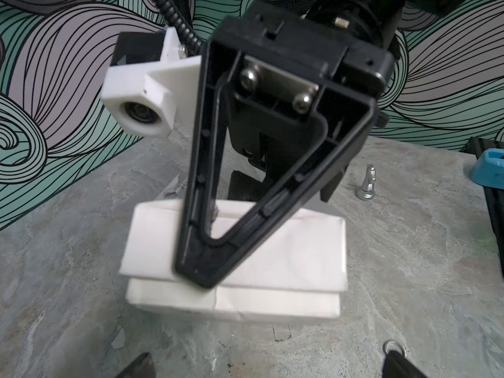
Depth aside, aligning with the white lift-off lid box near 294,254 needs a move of 0.9 centimetres right and 4.0 centimetres up.
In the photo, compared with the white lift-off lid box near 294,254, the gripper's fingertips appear lower.
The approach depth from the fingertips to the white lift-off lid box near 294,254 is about 0.8 centimetres.
